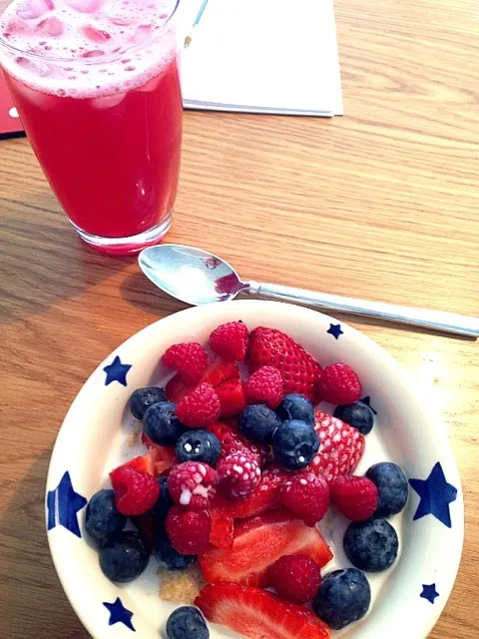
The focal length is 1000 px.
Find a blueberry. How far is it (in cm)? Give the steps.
Location: (342, 598)
Edges: (324, 621), (362, 572)
Apparent span = √((362 - 324)² + (621 - 572)²) = 62 px
True span ≈ 1.9 cm
Distance from the camera = focal length · true span / apparent span = 1000 · 1.9 / 62 = 30.6 cm
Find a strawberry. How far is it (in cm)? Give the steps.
Location: (262, 548)
Edges: (202, 568), (318, 531)
Apparent span = √((318 - 202)² + (568 - 531)²) = 122 px
True span ≈ 4.0 cm
Distance from the camera = focal length · true span / apparent span = 1000 · 4.0 / 122 = 32.8 cm
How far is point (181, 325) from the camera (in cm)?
36.4
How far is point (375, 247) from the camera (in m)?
0.42
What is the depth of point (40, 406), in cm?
37.5
